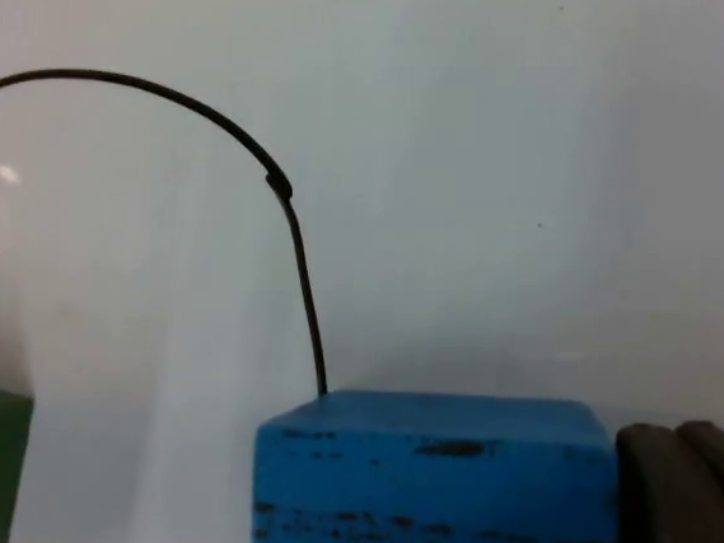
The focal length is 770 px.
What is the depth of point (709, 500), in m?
0.093
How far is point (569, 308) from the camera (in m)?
0.164
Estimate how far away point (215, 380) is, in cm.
17.8
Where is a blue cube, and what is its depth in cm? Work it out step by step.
Location: (369, 472)
Endpoints: (255, 473), (616, 473)
Apparent size = 616 - 255 = 361 px
Real size ≈ 5.3 cm
Distance = focal length * real size / apparent size = 770 * 5.3 / 361 = 11.3 cm
